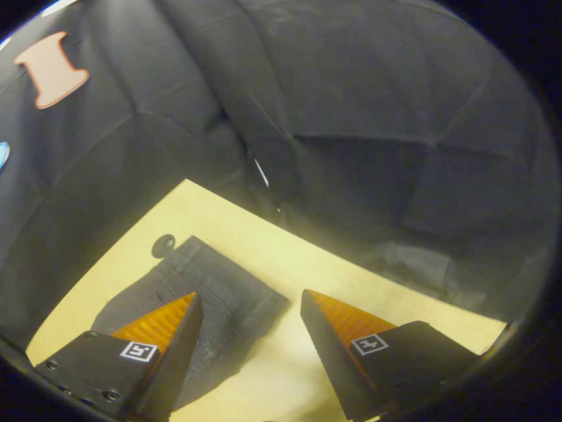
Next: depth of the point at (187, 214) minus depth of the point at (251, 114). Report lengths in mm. -118 mm
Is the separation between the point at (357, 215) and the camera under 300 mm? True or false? False
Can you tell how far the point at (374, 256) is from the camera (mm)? 673 mm
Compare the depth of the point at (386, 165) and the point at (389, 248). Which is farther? The point at (389, 248)
